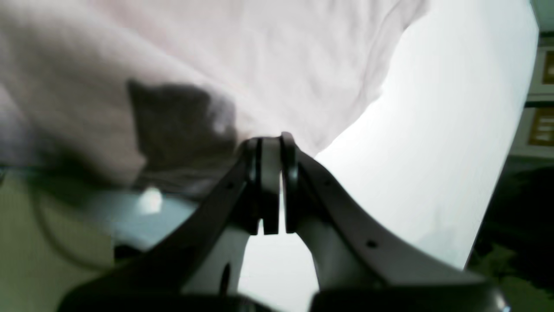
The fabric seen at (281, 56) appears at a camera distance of 7.8 inches.
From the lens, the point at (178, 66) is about 6.3 inches away.
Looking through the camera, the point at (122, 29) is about 5.5 inches away.
